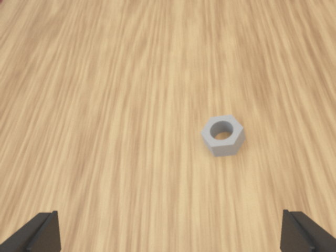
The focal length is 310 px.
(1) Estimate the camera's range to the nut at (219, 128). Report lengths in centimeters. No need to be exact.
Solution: 34 centimeters, roughly.
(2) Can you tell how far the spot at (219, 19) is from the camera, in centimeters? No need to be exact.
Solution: The spot at (219, 19) sits about 47 centimeters away.
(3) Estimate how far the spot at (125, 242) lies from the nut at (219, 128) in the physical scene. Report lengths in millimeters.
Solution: They're about 151 millimeters apart.
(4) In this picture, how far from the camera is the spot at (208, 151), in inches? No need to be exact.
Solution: I'd say 13 inches.
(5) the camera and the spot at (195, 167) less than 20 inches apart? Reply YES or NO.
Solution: YES
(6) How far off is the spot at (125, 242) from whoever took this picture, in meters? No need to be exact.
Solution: Around 0.31 meters.
